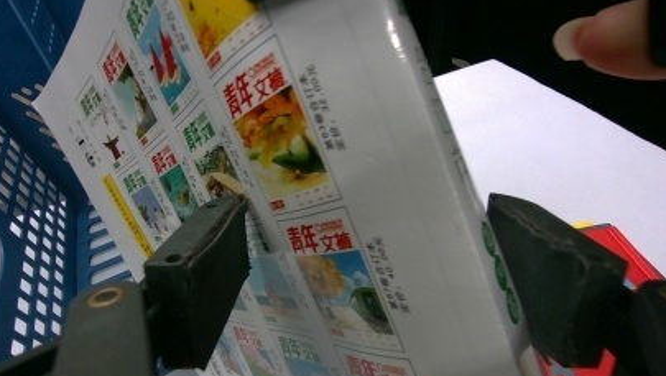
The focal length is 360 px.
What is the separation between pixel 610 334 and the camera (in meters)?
0.063

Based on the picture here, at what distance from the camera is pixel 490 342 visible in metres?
0.069

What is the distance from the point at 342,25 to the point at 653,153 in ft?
1.571

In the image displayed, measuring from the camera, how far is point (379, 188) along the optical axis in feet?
0.291

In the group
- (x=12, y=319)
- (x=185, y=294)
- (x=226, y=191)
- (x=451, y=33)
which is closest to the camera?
(x=185, y=294)

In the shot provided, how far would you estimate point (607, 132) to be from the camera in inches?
16.97

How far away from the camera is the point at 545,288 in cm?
7.1

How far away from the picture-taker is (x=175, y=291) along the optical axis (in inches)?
2.56

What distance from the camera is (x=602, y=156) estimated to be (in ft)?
1.314

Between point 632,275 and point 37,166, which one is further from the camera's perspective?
point 37,166

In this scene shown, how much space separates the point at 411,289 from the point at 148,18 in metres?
0.110

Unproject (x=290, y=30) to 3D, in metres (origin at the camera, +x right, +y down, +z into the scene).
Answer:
(-0.011, -0.039, 0.089)

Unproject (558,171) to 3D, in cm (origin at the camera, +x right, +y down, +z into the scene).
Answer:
(24.9, -1.8, 39.0)

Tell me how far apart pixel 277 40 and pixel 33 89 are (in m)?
0.369

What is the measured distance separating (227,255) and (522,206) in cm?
7.1

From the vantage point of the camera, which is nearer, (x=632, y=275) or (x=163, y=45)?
(x=163, y=45)

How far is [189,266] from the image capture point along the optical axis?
0.066 meters
